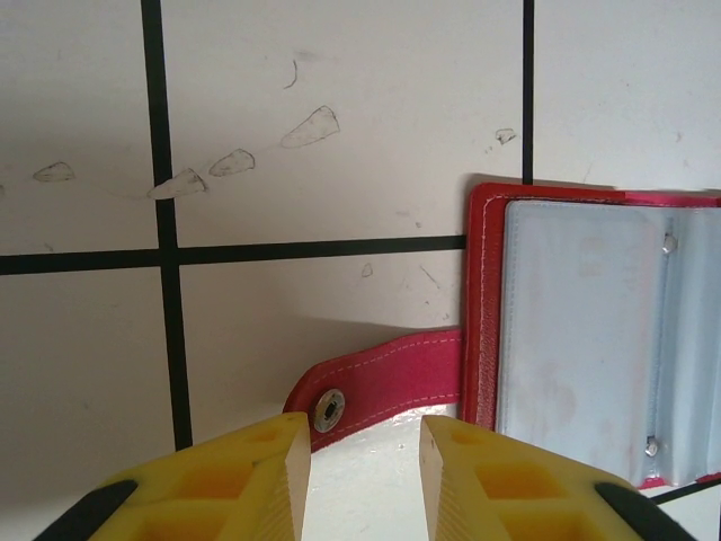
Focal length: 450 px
Prompt: Should the jaws be shifted right to match up with the wallet near x=584, y=354? Format: JSON
Response: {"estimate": true}

Prompt: In the direction the gripper is pointing, how far off is the wallet near x=584, y=354 (meters)? Format: JSON
Response: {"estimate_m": 0.042}

